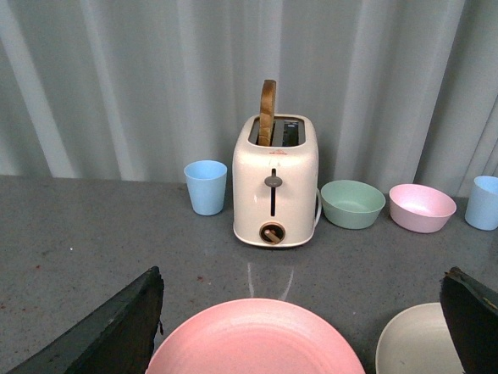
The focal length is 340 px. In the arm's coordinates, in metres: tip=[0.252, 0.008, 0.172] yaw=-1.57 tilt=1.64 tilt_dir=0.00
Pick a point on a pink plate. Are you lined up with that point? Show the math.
Pink plate: pixel (255, 357)
Spot straight below the gripper: below the picture
Gap right in the picture ≈ -0.018 m
Gap up in the picture ≈ 0.194 m
Picture right, in the arm's axes = (cos(yaw), sin(yaw)) = (cos(-1.57), sin(-1.57)) = (0.001, -1.000)
Picture up, in the arm's axes = (-sin(yaw), cos(yaw)) = (1.000, 0.001)
Move = gap right × picture right + gap up × picture up = -0.018 × (0.001, -1.000) + 0.194 × (1.000, 0.001) = (0.194, 0.018) m
Target = tip + move = (0.252, 0.008) + (0.194, 0.018) = (0.446, 0.026) m
Length of the move = √(0.194² + 0.018²) = 0.195 m
Lined up (within 0.02 m)? 0.195 ≥ 0.02, so no
